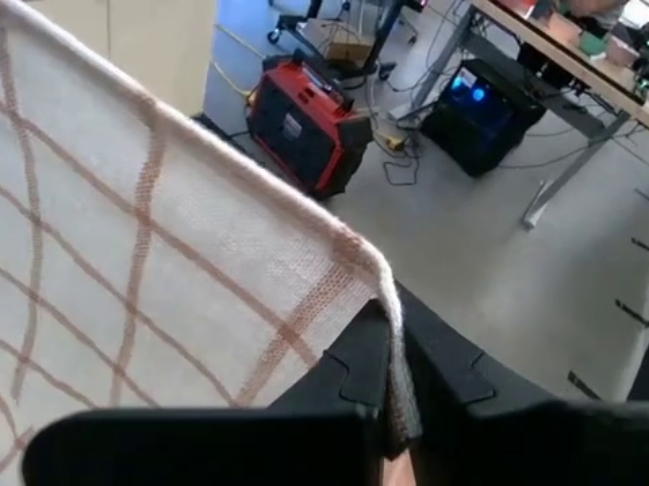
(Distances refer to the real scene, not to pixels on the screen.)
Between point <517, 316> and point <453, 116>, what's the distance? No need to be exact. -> 1.1 meters
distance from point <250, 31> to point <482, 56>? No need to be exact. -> 1.2 meters
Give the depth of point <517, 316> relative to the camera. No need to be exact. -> 1.7 meters
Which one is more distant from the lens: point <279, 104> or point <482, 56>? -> Point <482, 56>
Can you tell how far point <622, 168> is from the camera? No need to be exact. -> 3.1 meters
